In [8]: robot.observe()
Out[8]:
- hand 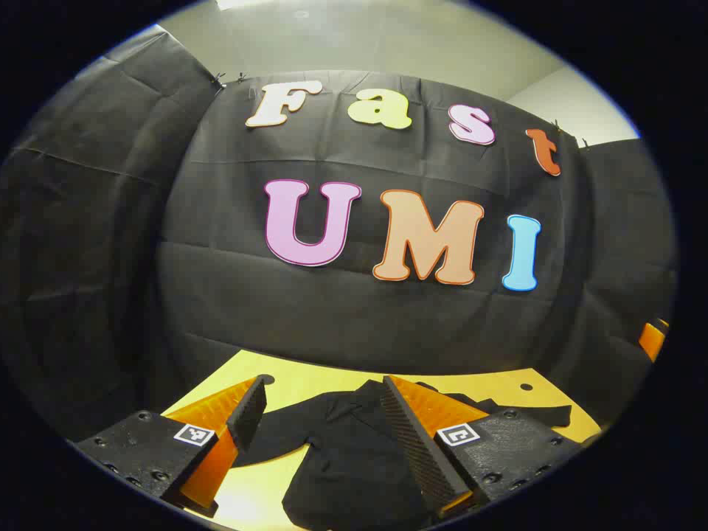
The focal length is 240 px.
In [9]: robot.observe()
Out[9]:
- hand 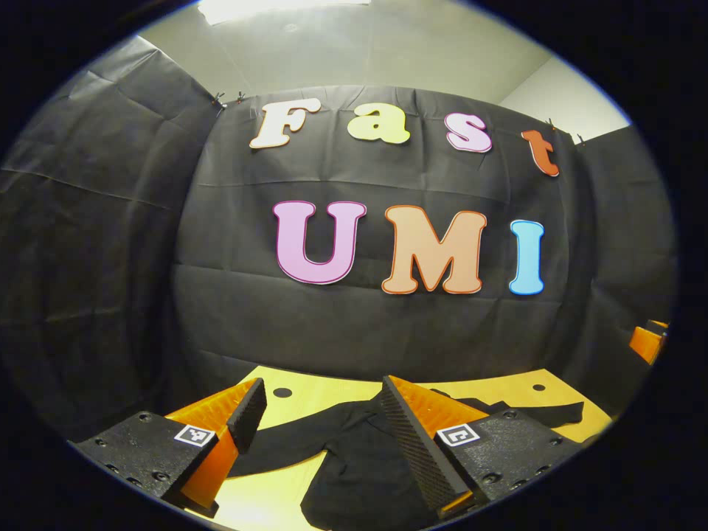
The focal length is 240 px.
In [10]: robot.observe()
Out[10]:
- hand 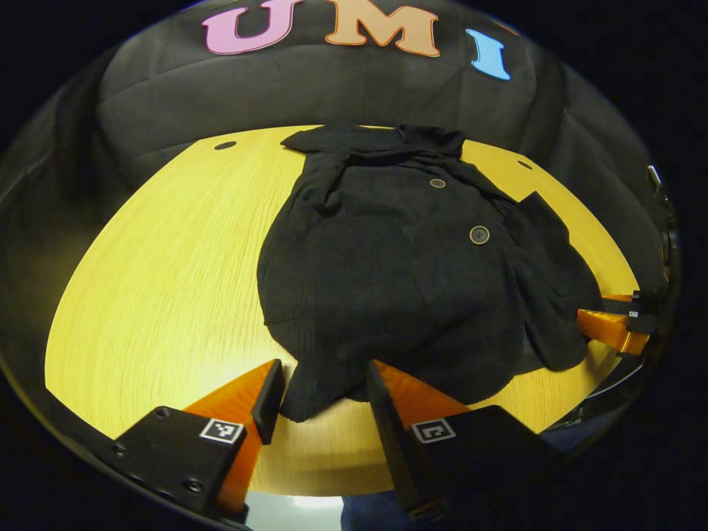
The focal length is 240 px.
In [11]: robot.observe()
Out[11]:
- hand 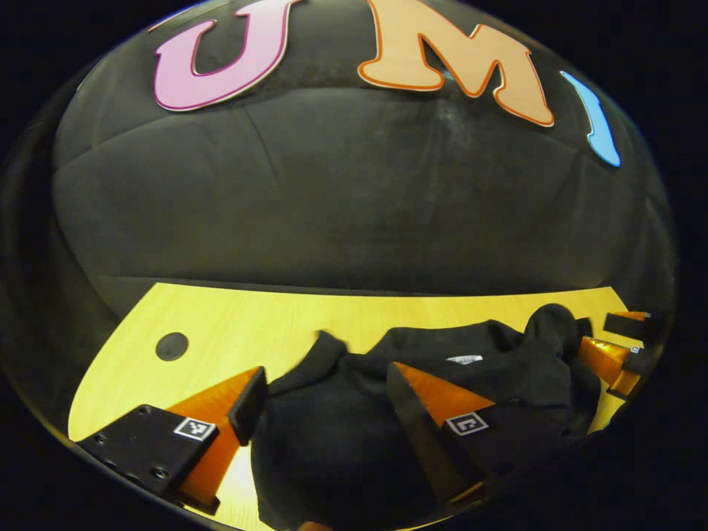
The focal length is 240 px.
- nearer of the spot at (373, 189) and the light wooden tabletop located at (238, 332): the light wooden tabletop located at (238, 332)
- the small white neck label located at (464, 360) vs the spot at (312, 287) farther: the spot at (312, 287)
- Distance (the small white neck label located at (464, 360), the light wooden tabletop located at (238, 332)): 27.0 centimeters
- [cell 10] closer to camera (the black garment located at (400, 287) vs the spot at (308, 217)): the black garment located at (400, 287)
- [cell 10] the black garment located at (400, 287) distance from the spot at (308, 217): 11.2 centimeters
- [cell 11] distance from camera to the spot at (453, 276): 36.0 centimeters
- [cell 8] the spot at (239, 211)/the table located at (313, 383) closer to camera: the table located at (313, 383)
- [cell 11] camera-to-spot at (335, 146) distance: 25.6 centimeters
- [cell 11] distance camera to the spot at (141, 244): 28.9 centimeters
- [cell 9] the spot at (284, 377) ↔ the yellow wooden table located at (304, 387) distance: 7.8 centimeters
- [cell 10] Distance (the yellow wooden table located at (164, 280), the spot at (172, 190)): 20.7 centimeters
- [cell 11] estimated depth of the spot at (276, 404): 17.4 centimeters
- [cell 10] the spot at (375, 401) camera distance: 10.2 centimeters
